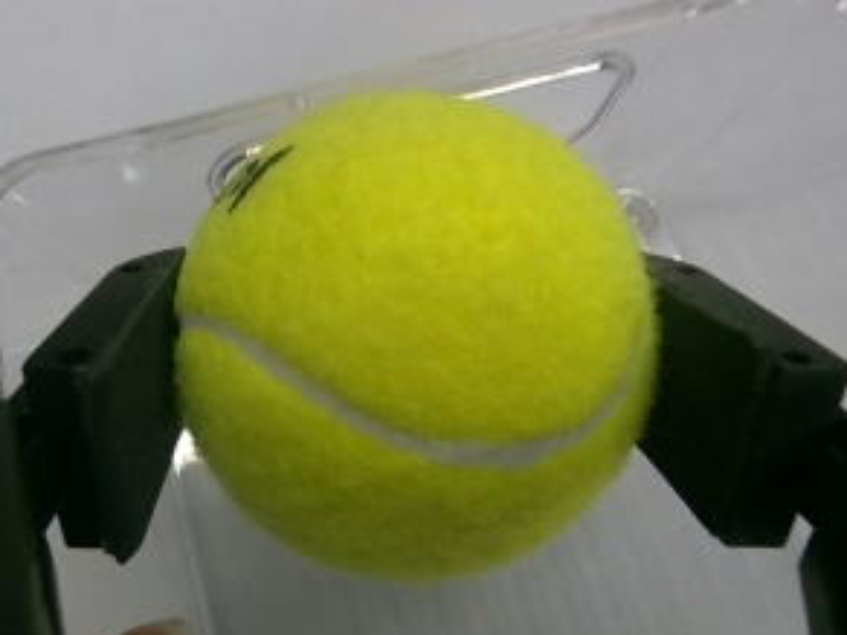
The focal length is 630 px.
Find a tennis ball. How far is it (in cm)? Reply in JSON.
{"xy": [416, 343], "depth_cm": 7.3}
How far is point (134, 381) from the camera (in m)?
0.083
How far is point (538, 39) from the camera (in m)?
0.196
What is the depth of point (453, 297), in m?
0.073
